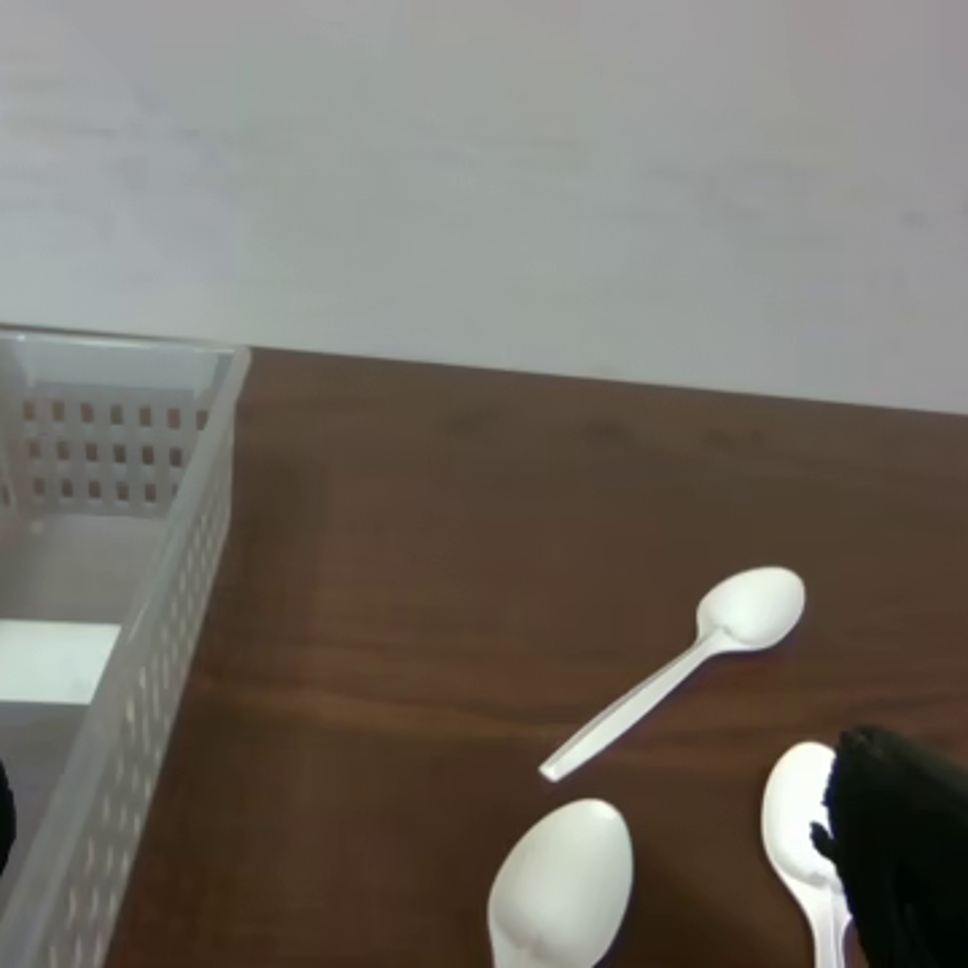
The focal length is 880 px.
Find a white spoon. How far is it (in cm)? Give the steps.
Position in the image: (560, 885)
Endpoints: (493, 883), (630, 883)
Apparent size = 630 − 493 = 137 px
Physical size ≈ 4.3 cm
Distance from the camera = focal length × physical size ÷ apparent size = 880 × 4.3 ÷ 137 = 27.6 cm
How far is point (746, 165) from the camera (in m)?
0.54
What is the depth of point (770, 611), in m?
0.38
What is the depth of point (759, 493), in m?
0.50
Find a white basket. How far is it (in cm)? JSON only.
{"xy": [22, 506], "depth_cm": 41.8}
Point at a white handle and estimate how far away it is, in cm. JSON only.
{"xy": [638, 700], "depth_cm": 34.9}
